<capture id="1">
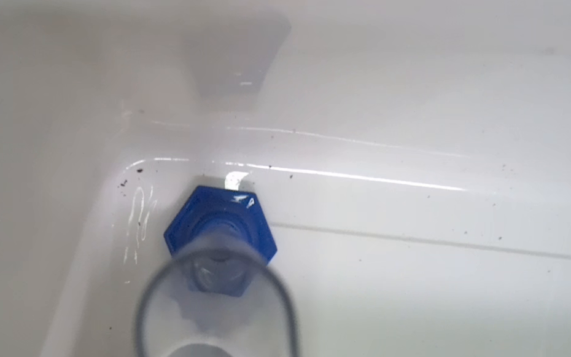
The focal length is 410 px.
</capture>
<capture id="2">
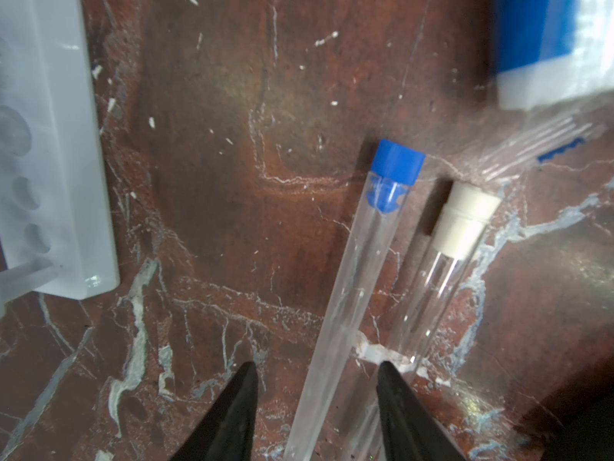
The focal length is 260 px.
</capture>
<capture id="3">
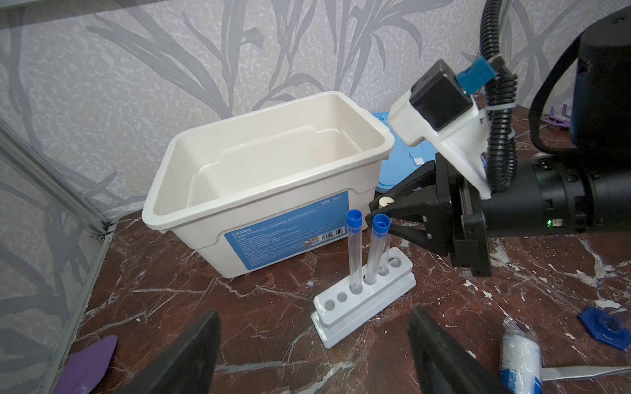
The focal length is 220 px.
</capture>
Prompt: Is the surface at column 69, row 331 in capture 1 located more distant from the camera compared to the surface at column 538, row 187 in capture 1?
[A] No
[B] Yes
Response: A

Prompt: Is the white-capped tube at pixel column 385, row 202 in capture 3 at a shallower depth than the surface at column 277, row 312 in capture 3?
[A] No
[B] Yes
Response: B

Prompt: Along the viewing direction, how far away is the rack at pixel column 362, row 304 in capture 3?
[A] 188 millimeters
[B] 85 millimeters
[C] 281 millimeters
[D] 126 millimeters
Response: C

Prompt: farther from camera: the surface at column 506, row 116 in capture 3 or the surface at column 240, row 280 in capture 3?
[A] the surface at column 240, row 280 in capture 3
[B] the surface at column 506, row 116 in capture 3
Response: A

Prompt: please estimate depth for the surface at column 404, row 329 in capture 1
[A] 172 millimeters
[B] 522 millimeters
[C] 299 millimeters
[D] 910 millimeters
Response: A

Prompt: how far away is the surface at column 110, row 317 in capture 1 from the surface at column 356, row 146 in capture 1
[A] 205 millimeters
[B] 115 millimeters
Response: B

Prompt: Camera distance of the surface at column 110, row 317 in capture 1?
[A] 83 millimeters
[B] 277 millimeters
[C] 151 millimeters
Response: C

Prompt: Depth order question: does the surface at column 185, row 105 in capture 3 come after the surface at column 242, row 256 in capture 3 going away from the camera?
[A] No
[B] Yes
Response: B

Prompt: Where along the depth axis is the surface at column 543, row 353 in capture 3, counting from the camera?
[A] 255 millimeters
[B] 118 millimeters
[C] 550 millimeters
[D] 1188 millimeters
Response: A

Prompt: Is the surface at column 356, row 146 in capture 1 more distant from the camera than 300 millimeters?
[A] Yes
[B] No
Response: B

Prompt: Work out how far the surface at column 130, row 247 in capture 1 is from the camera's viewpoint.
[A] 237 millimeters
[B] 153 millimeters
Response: B

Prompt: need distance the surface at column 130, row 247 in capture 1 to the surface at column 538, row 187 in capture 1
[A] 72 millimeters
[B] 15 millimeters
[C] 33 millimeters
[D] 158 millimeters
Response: D

